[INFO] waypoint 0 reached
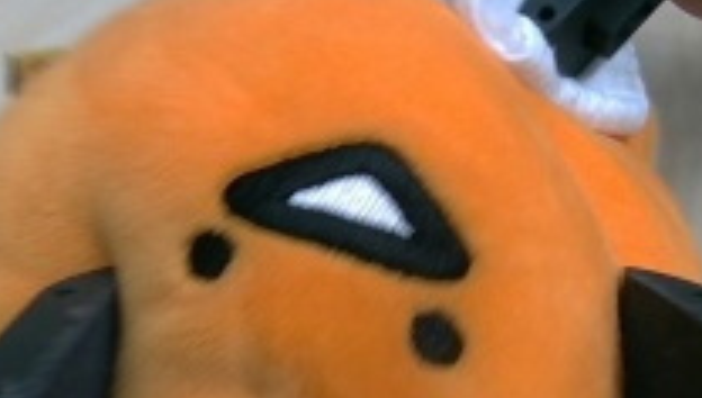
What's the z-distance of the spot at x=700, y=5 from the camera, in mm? 201
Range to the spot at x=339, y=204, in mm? 83
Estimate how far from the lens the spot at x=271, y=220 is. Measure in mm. 81
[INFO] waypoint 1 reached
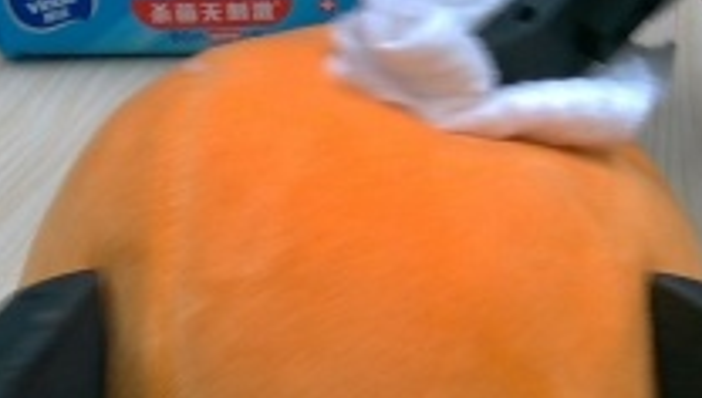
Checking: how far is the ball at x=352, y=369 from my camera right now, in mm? 89
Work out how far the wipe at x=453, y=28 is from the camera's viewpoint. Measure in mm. 110
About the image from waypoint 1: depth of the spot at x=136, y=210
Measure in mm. 84
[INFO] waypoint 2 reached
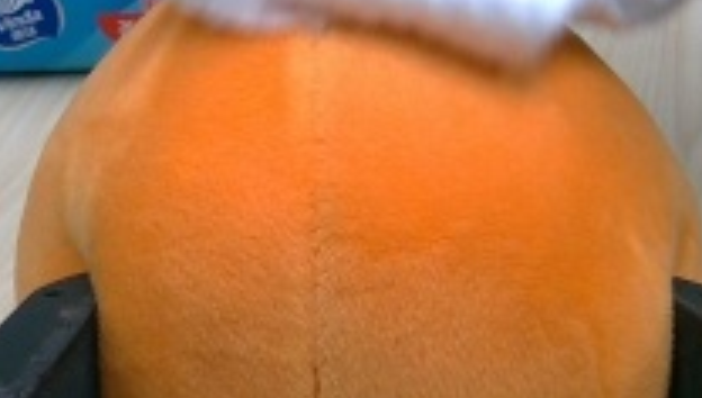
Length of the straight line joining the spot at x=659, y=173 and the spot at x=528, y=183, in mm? 25
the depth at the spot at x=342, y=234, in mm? 69
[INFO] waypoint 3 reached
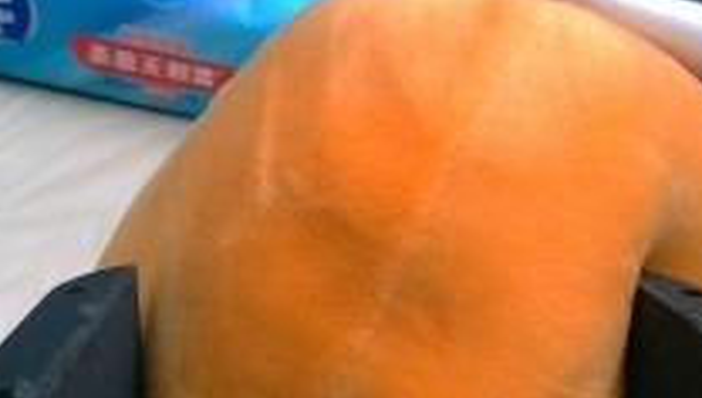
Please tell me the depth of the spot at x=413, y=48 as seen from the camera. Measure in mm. 89
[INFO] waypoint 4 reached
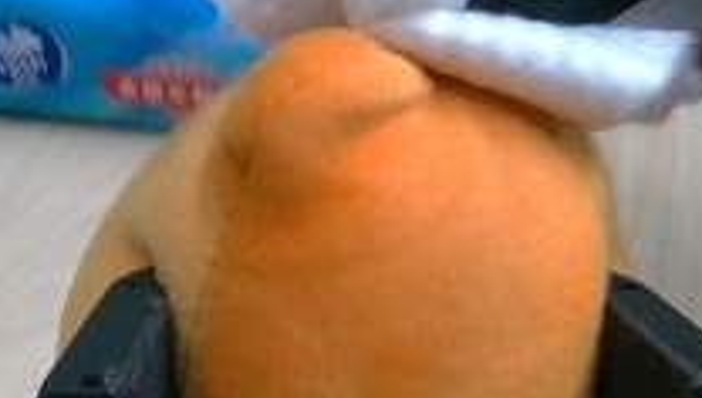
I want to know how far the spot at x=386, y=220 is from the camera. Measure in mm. 74
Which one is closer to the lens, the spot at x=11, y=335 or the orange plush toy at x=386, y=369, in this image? orange plush toy at x=386, y=369
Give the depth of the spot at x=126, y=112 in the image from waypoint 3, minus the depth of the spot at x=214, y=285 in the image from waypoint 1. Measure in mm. 212
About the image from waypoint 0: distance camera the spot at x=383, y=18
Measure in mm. 108
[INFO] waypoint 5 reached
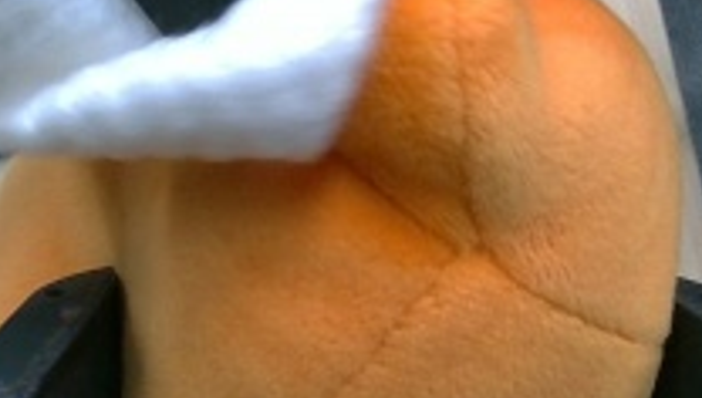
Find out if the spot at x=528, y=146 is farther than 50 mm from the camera Yes
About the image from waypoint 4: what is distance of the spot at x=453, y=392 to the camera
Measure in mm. 73
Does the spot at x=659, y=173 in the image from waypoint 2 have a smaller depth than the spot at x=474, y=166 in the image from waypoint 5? No
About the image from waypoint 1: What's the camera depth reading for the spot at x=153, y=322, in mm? 78
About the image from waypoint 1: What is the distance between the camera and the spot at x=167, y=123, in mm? 90
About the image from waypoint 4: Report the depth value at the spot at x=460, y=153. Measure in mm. 78
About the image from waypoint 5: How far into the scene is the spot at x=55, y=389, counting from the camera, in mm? 68
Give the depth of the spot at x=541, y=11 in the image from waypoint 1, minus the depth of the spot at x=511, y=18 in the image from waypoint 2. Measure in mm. 38
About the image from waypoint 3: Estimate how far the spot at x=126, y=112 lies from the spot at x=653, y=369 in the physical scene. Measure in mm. 246
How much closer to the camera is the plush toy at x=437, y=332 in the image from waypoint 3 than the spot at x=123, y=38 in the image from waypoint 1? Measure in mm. 212
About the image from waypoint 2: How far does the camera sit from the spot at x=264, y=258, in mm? 69
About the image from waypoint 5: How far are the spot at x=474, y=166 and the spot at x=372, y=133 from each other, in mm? 9
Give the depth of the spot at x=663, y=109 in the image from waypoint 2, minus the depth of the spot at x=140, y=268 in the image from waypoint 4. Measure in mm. 184
